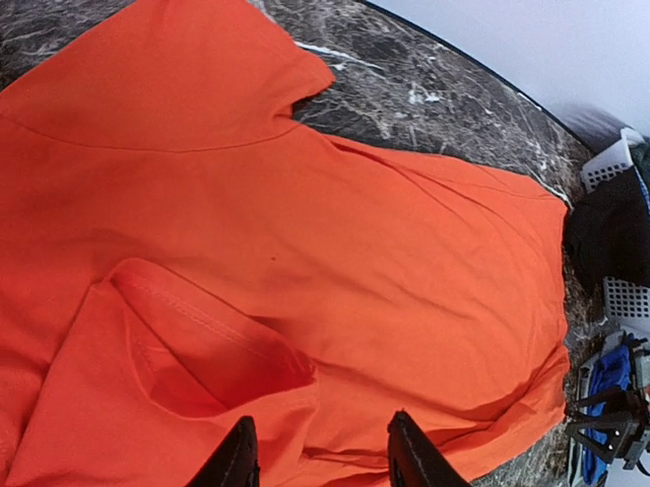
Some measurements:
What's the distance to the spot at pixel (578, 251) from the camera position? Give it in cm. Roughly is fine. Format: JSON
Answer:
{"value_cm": 40}
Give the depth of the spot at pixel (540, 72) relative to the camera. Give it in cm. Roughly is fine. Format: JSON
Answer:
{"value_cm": 38}
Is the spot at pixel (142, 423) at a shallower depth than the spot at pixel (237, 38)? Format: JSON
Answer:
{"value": true}
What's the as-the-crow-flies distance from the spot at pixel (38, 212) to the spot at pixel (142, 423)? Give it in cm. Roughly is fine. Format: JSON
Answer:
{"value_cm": 13}
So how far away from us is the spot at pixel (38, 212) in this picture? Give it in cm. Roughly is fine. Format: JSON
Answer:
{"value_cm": 16}
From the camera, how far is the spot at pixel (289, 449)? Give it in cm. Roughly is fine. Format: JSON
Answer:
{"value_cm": 19}
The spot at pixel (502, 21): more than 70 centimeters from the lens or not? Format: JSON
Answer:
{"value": false}
